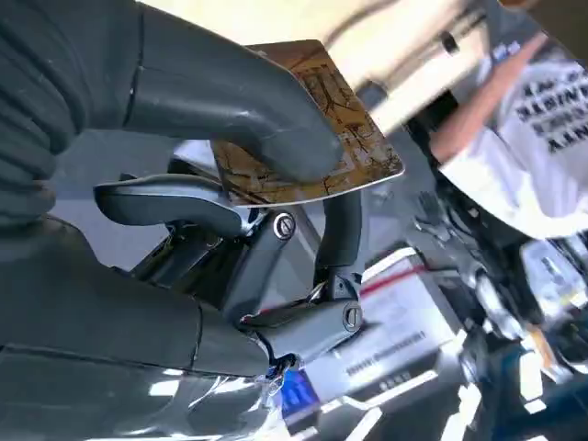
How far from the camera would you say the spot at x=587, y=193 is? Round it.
78 cm
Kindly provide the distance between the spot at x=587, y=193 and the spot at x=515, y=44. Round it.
41 cm
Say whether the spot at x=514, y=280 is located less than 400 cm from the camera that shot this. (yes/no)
Yes
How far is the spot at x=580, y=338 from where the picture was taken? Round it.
179 cm
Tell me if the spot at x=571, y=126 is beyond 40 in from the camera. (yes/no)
No
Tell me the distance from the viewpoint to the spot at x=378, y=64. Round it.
47 cm
